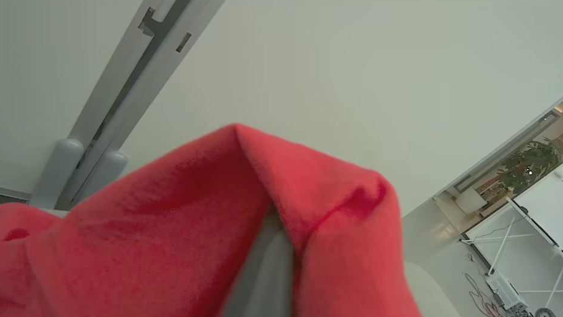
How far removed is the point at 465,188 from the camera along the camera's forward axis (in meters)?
3.96

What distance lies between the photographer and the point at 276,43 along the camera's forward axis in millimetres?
493

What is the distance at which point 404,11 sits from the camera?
20.11 inches

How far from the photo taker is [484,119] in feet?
2.70

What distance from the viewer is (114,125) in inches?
20.37

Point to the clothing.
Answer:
[151,241]

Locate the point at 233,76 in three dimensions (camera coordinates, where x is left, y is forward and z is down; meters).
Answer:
(0.085, 0.515, -0.144)

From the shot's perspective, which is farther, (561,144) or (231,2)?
(561,144)

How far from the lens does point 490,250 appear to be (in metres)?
2.85

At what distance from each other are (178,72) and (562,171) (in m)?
3.57

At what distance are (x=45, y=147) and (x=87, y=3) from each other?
0.27 m

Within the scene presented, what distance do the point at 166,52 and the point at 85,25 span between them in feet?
0.36

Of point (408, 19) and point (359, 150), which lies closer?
point (408, 19)

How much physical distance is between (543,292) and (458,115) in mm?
2618

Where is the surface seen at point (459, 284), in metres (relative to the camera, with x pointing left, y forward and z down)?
(-1.379, 2.223, 0.974)

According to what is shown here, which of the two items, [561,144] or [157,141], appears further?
[561,144]

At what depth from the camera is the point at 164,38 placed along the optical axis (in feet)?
1.46

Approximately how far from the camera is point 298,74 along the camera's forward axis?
547 millimetres
